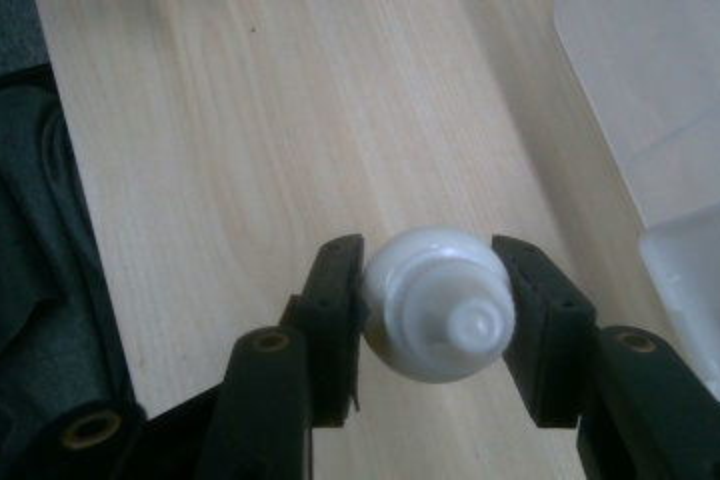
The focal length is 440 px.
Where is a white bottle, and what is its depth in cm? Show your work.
Position in the image: (437, 329)
Opposite edges: (369, 305), (513, 305)
Apparent size = 513 − 369 = 144 px
Physical size ≈ 2.7 cm
Depth = focal length × physical size / apparent size = 440 × 2.7 / 144 = 8.2 cm
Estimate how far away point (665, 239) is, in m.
0.124
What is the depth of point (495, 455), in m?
0.165
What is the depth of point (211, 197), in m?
0.176
